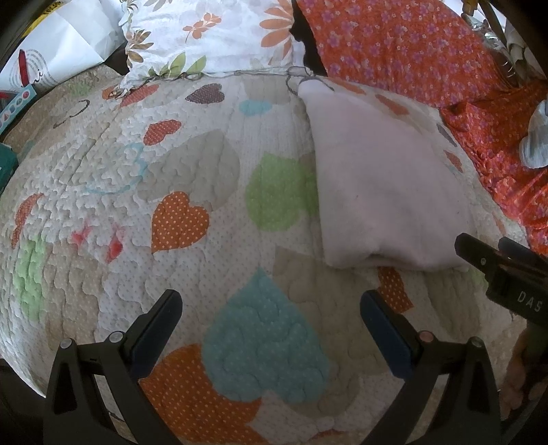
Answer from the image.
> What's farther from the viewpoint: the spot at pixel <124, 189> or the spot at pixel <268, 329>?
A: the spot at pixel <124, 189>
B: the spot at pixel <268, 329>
A
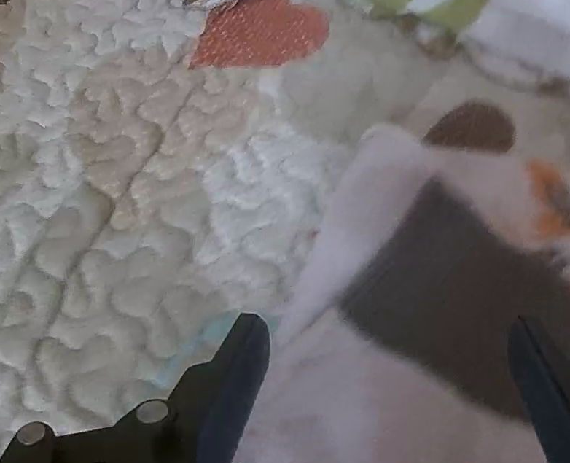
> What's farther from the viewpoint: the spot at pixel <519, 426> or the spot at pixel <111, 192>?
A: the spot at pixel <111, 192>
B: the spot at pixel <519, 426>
A
